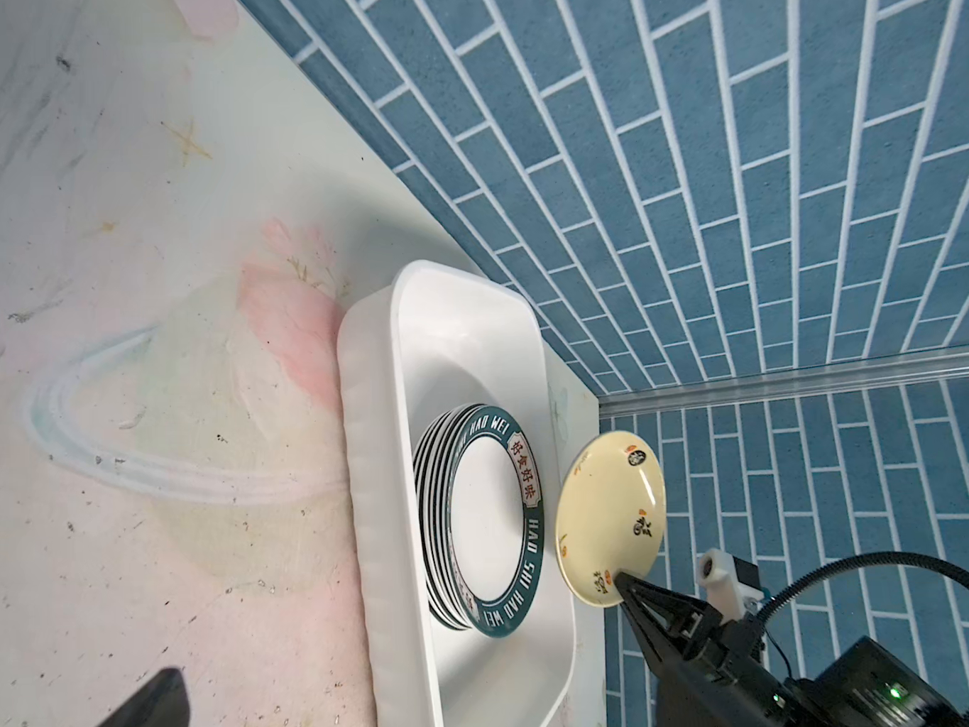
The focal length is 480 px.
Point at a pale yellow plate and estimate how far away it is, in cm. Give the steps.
Pixel: (610, 510)
Opposite edges: (610, 432), (610, 605)
Size in the image = 605 - 432 = 173 px
Actual size ≈ 15.3 cm
Distance from the camera = focal length · actual size / size in the image = 480 · 15.3 / 173 = 42.5 cm
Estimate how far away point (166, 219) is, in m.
0.263
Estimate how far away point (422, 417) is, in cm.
42.6
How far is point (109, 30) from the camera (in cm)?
24.9
